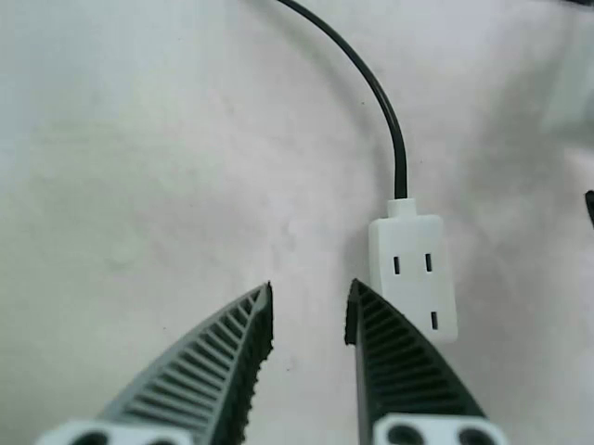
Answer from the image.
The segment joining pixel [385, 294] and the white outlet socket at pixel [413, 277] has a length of 12 millimetres.
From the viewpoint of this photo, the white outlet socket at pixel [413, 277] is 157 millimetres away.
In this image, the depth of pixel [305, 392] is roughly 179 millimetres.
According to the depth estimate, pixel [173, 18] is 187 millimetres from the camera.
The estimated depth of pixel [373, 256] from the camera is 166 millimetres.
